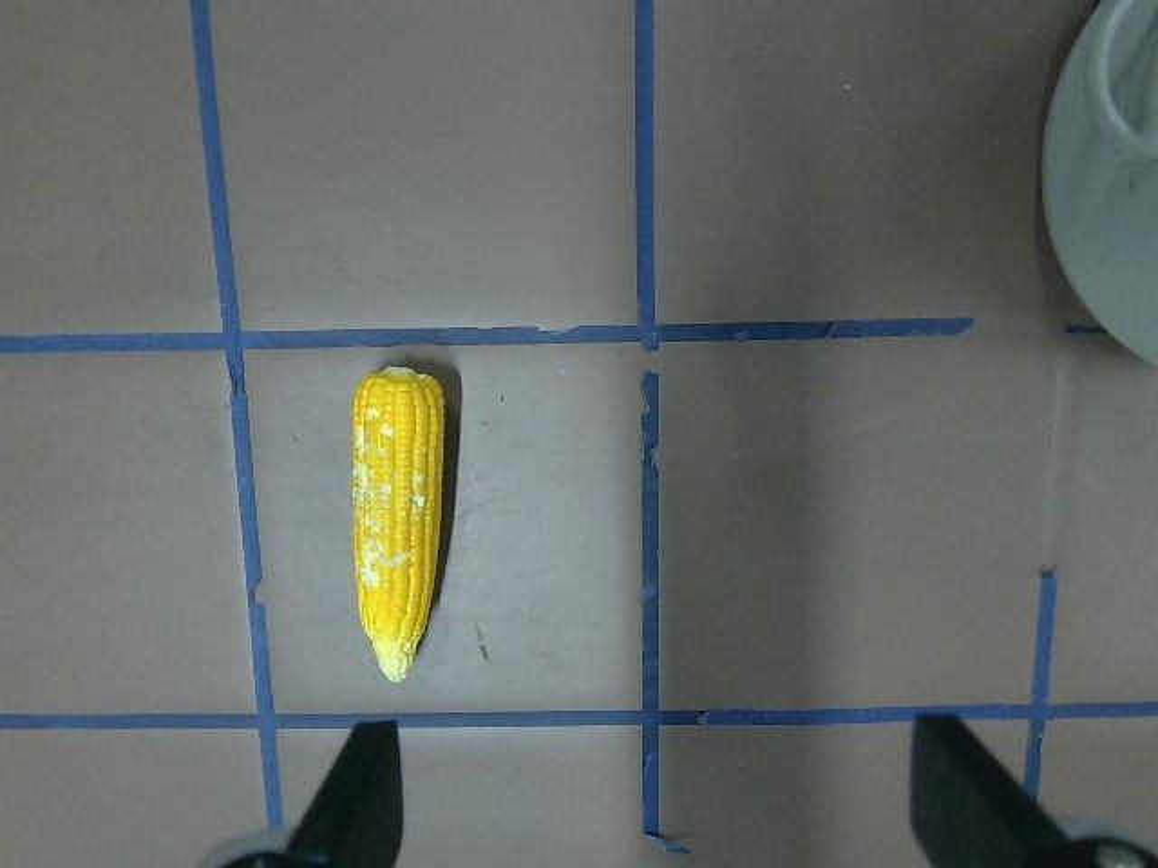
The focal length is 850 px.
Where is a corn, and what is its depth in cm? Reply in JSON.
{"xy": [400, 416], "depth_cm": 44.3}
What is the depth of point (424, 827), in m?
0.534
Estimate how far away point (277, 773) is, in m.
0.528
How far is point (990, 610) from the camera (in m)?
0.504
